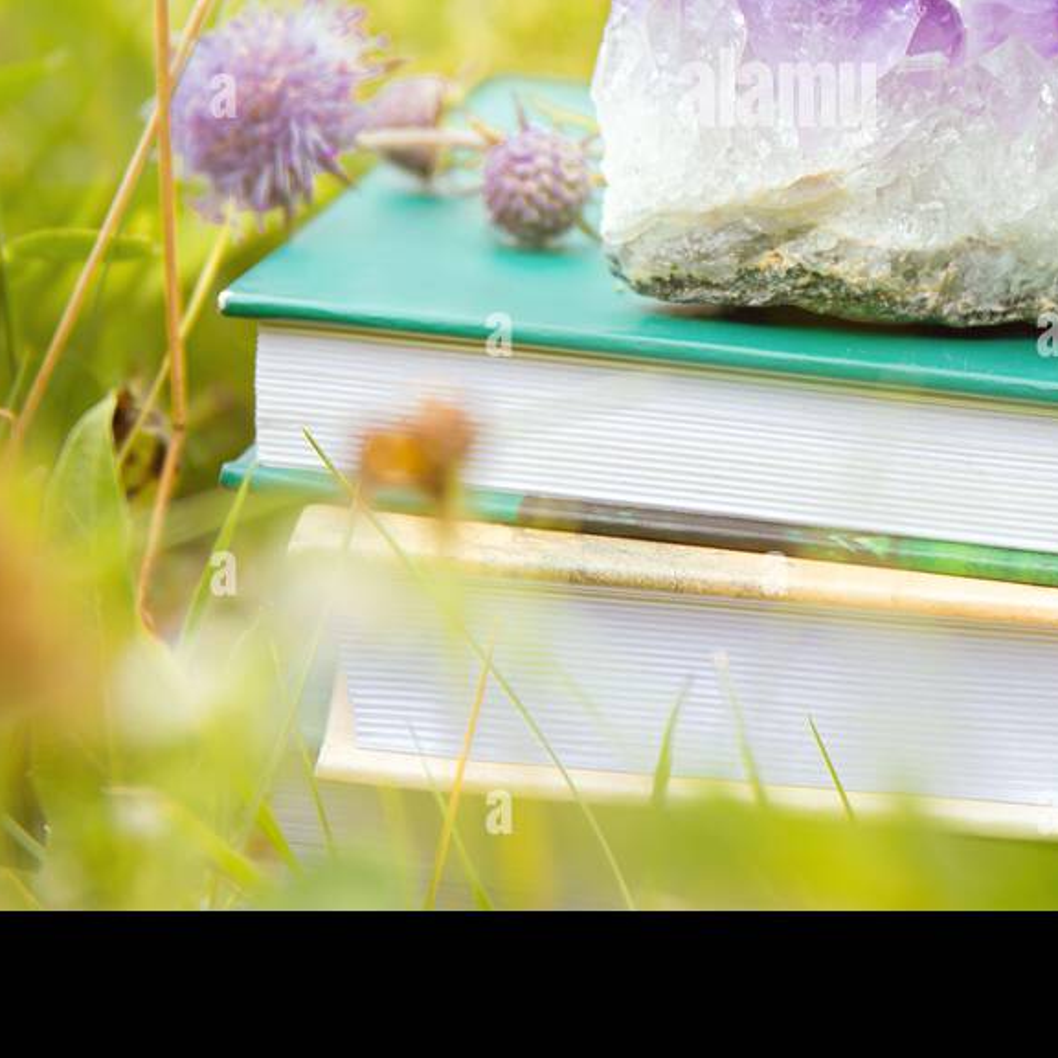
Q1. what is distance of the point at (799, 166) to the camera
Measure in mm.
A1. ~359 millimeters

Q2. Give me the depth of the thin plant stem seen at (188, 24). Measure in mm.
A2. ~379 millimeters

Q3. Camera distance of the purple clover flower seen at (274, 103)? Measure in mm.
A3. ~396 millimeters

